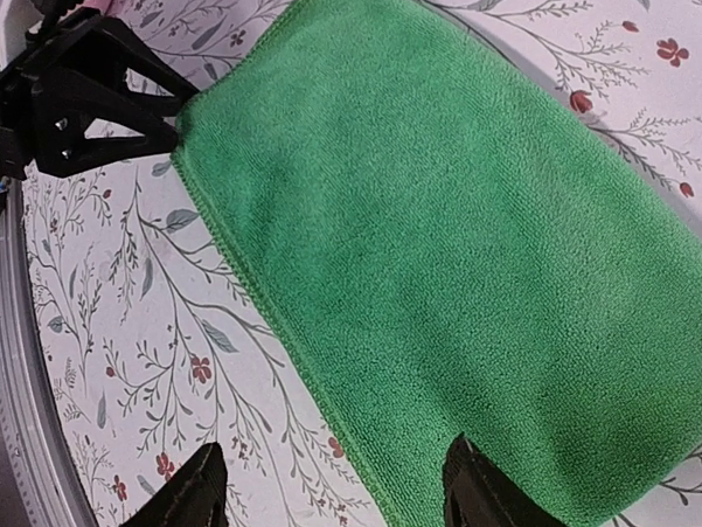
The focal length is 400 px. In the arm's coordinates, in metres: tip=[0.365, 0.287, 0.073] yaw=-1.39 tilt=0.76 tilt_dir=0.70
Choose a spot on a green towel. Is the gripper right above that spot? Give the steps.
Green towel: at (459, 267)
Spot straight below the gripper: (391, 422)
Gap right in the image ≈ 0.027 m
Gap up in the image ≈ 0.056 m
Image right, in the arm's axes = (cos(yaw), sin(yaw)) = (cos(-1.39), sin(-1.39)) = (0.180, -0.984)
Image up, in the arm's axes = (-sin(yaw), cos(yaw)) = (0.984, 0.180)
Move = gap right · image right + gap up · image up = 0.027 · (0.180, -0.984) + 0.056 · (0.984, 0.180) = (0.060, -0.016) m
Target = tip + move = (0.365, 0.287) + (0.060, -0.016) = (0.425, 0.271) m
Distance to move = √(0.060² + (-0.016)²) = 0.062 m
Lined up (within 0.02 m)? 0.062 ≥ 0.02, so no
